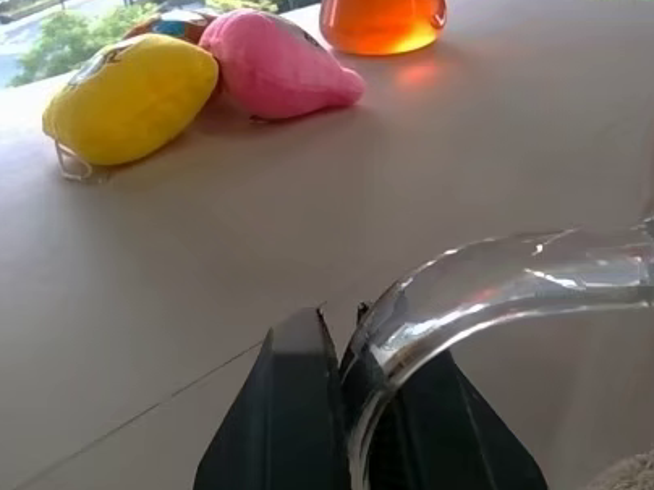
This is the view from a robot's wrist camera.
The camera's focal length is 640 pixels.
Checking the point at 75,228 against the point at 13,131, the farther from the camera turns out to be the point at 13,131.
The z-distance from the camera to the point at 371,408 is 7.6 cm.
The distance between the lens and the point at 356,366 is 8.1 cm.
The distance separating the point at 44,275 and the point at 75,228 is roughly 4.1 cm.
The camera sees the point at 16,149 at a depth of 39.3 cm.
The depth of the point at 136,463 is 17.0 cm.
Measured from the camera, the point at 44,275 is 26.4 cm away.
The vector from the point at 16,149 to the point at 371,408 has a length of 38.2 cm.
